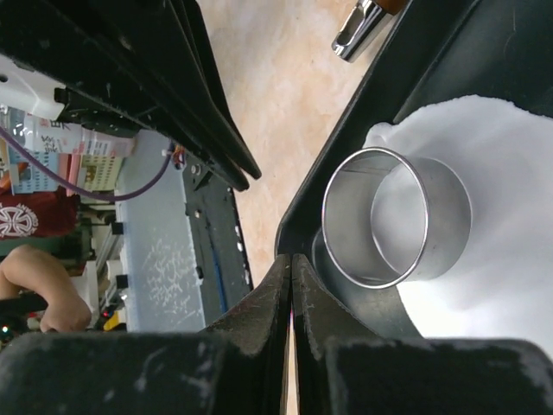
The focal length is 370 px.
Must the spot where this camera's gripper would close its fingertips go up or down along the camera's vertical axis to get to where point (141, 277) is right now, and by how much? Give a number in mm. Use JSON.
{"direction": "down", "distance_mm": 108}

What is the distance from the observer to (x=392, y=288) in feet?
0.703

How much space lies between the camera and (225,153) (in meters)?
0.143

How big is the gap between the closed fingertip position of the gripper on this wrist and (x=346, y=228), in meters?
0.078

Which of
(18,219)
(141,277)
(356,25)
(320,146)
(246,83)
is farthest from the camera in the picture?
(18,219)

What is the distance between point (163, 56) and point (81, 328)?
1.116m

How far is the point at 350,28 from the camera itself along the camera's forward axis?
212 millimetres

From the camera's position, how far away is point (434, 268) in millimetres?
171

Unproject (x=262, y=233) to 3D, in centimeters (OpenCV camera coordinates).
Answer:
(-1.2, 2.4, 34.6)

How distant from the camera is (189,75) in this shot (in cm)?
11.8

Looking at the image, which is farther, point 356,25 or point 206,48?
point 356,25

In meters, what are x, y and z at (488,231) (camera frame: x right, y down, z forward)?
(0.097, 0.011, 0.163)

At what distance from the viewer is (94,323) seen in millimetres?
1001

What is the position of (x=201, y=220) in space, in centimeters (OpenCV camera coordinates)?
(-8.8, 1.6, 45.5)

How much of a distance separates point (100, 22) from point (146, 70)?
17 millimetres

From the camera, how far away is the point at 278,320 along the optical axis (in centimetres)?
8.4

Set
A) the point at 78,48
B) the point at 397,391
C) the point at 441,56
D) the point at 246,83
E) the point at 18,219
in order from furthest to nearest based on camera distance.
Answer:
the point at 18,219, the point at 246,83, the point at 441,56, the point at 78,48, the point at 397,391

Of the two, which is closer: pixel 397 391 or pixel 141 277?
pixel 397 391

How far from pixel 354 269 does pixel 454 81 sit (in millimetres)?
109

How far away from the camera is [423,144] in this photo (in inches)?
7.64

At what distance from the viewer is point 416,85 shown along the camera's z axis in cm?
19.9

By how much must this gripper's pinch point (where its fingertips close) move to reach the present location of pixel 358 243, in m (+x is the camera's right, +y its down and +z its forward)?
(0.042, 0.000, 0.070)

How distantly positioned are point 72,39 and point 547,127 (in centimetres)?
16.7

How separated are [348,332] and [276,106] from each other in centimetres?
27.3

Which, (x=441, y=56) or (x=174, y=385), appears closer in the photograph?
(x=174, y=385)

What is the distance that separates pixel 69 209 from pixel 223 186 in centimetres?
327.8

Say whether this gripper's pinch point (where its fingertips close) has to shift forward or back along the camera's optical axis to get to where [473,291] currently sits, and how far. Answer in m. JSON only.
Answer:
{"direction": "forward", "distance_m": 0.019}
